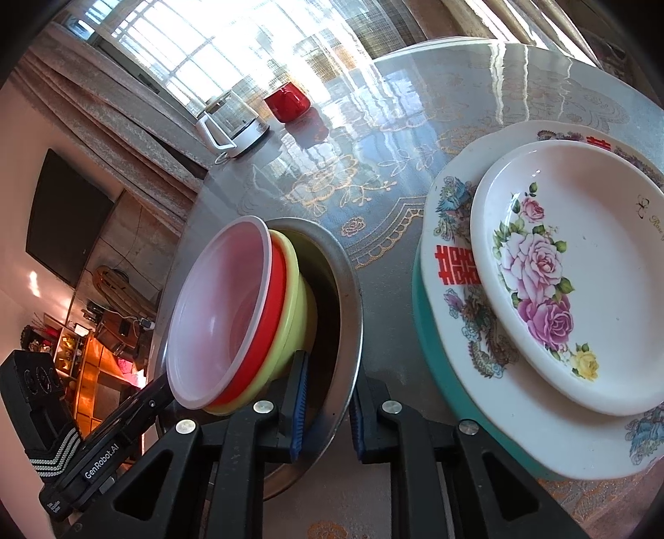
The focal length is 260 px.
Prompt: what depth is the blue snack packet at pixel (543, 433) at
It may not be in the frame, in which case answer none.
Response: none

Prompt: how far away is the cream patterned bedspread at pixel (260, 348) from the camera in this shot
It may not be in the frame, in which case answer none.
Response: none

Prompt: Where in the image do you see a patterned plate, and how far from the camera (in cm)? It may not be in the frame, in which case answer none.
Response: (452, 315), 8.9 centimetres

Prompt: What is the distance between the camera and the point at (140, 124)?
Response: Around 63.2 centimetres.

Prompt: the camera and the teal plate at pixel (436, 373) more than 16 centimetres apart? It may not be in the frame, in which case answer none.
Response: Nope.

